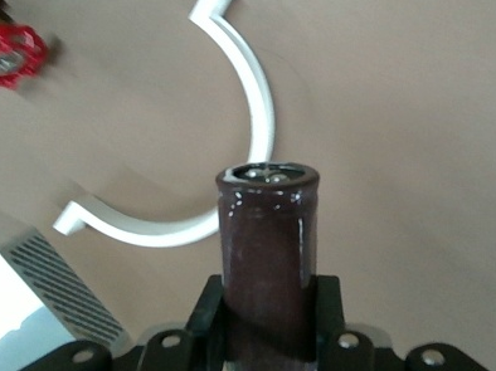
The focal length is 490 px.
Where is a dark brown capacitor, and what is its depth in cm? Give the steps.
Location: (268, 200)
Edges: (223, 276), (314, 276)
Size in the image = 314 - 223 = 91 px
True size: about 2.6 cm
Distance from the camera = focal length * true size / size in the image = 490 * 2.6 / 91 = 14.0 cm
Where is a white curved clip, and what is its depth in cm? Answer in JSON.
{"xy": [90, 211], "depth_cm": 32.5}
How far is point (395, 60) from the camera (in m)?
0.297
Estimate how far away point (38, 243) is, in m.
0.354
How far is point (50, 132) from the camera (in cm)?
34.0
